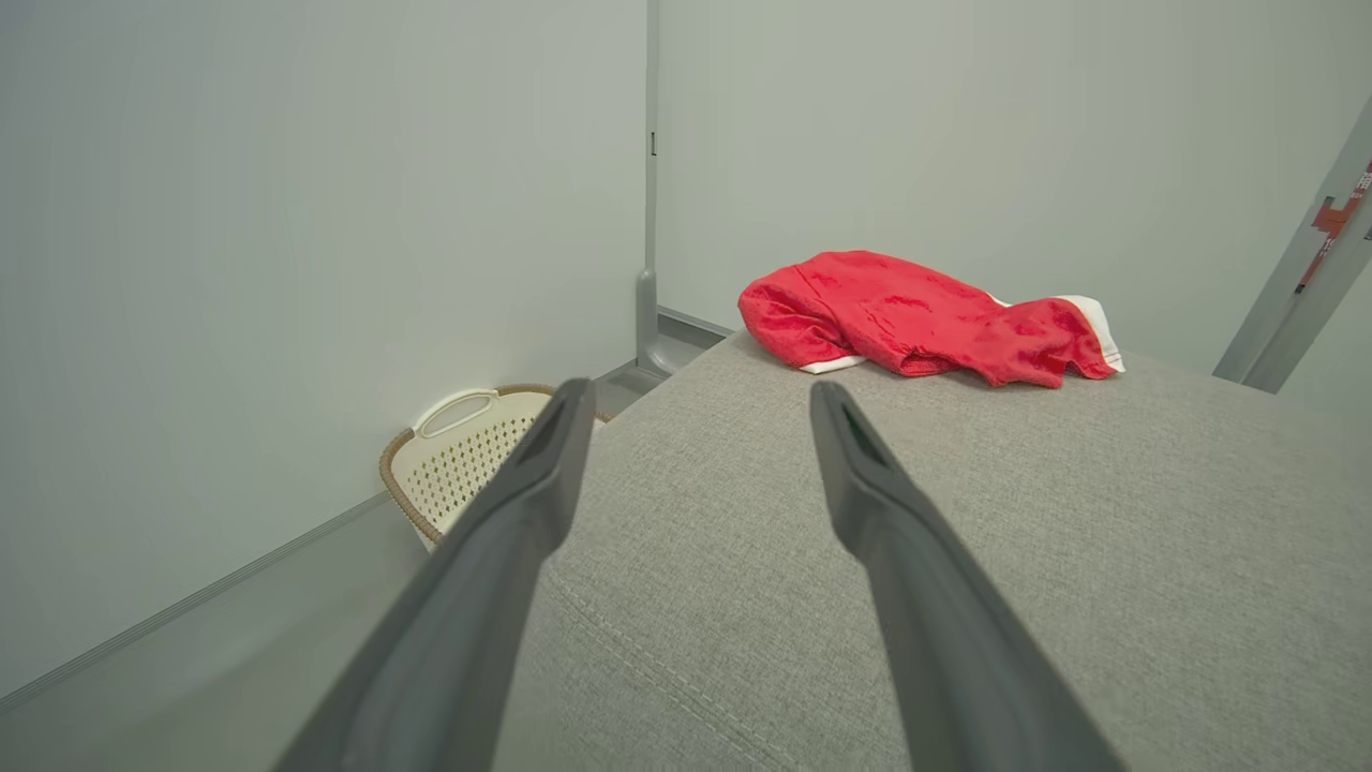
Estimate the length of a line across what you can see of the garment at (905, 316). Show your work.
True size ≈ 29.9 cm
Endpoints: (738, 305), (1109, 330)
Apparent size = √((1109 - 738)² + (330 - 305)²) = 372 px
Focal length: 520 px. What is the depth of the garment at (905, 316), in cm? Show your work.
Distance from the camera = focal length × true size / apparent size = 520 × 29.9 / 372 = 41.8 cm
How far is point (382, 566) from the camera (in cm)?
63.3
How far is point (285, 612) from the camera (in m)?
0.574
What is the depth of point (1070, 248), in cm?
71.8
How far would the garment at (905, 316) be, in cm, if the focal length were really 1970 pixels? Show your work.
Distance from the camera = focal length × true size / apparent size = 1970 × 29.9 / 372 = 158.3 cm
